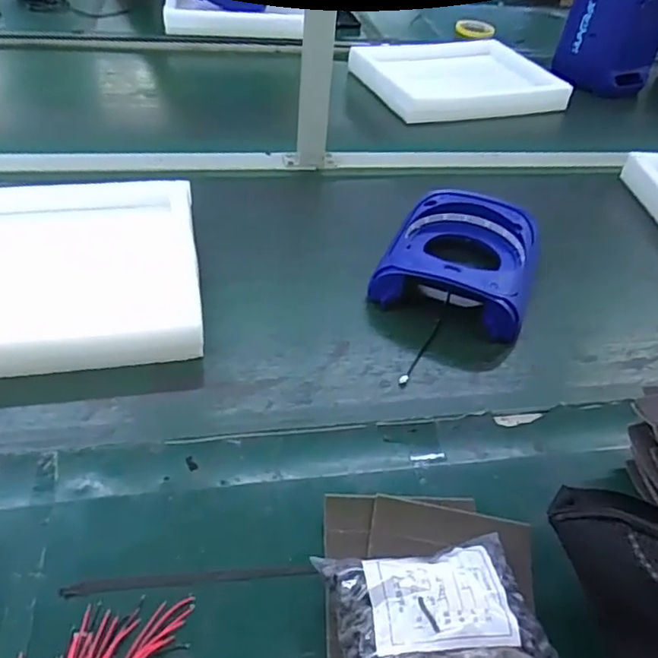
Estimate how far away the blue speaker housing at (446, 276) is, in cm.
74.3
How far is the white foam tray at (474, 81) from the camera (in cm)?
119.9
